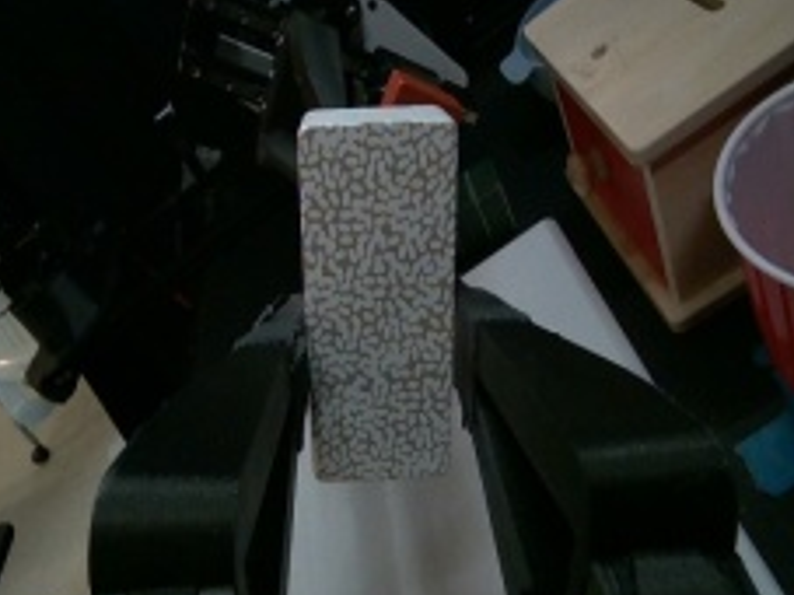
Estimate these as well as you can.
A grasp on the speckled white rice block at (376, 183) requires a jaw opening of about 3 cm.
